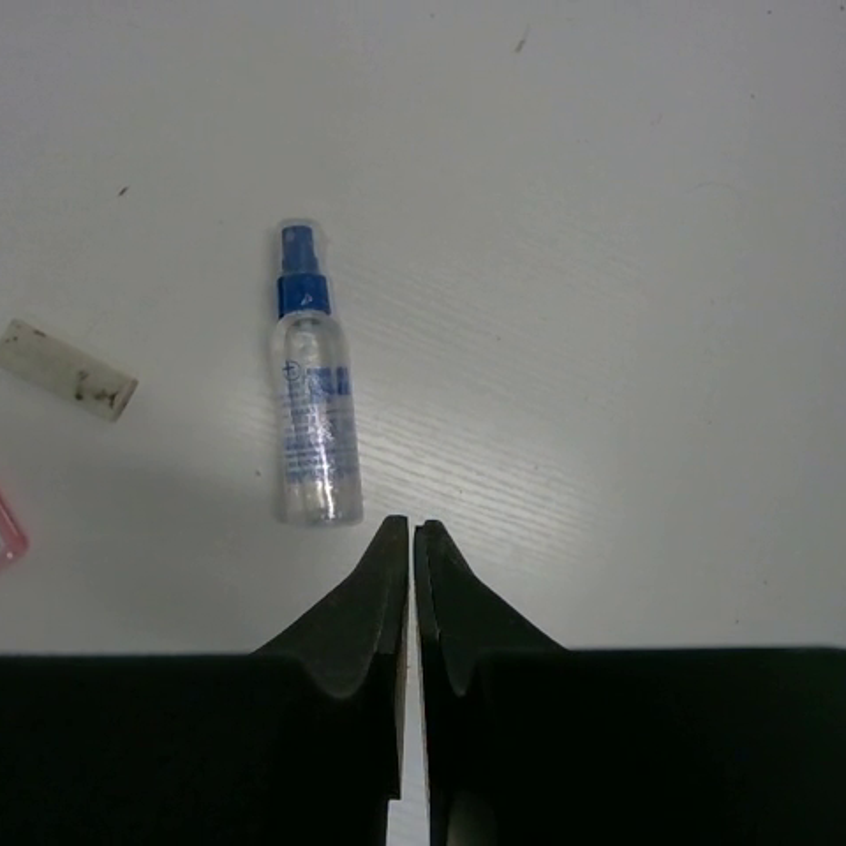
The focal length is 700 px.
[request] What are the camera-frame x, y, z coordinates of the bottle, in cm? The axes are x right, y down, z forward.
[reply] (-4.5, -1.3, 28.7)
